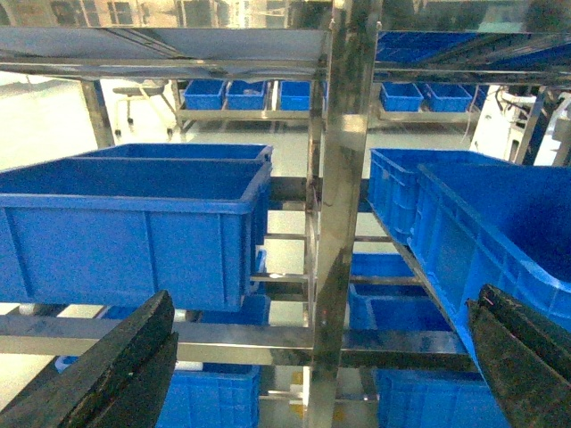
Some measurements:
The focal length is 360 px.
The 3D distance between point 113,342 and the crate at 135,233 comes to 45 centimetres.
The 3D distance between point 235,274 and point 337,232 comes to 19 centimetres.
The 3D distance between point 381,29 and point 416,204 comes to 49 centimetres.
